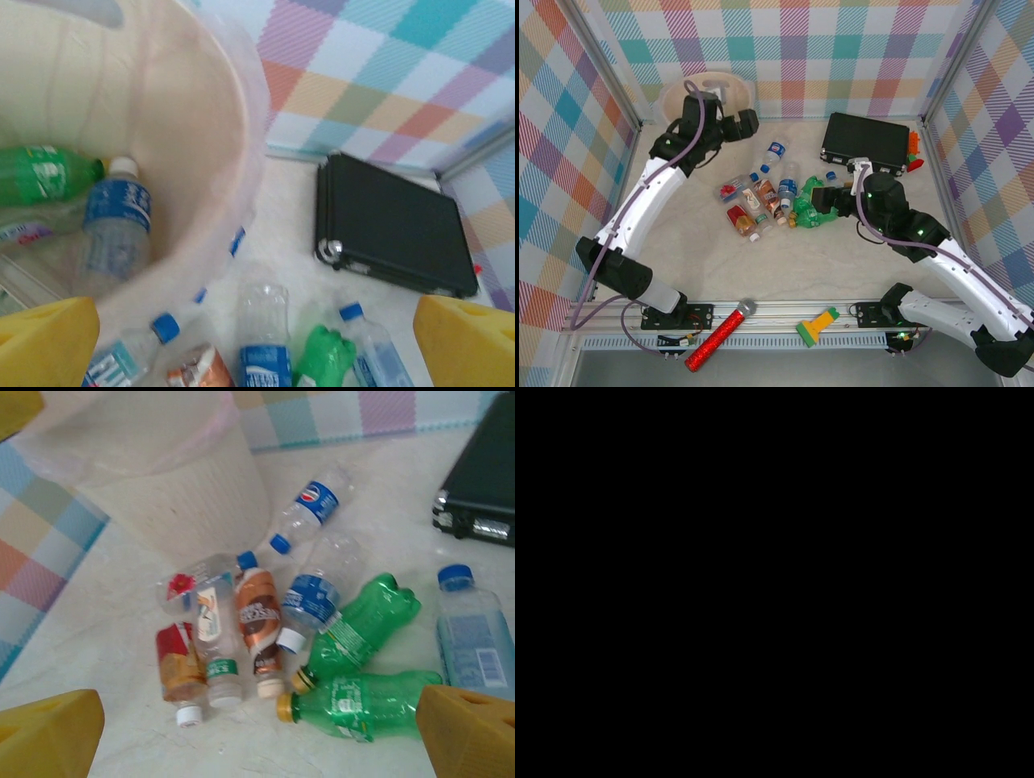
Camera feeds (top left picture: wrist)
how far is the green bottle seen at (40, 173) off the gripper centerline, left or right?
20.9 cm to the left
how far is the blue-labelled bottle seen at (116, 214) off the gripper centerline, left or right?
13.0 cm to the left
How far must you still advance to be level with the blue-labelled bottle seen at (116, 214)?
approximately 19.4 cm
Estimate how far from the lens the green bottle seen at (40, 173) is.
approximately 30.7 cm
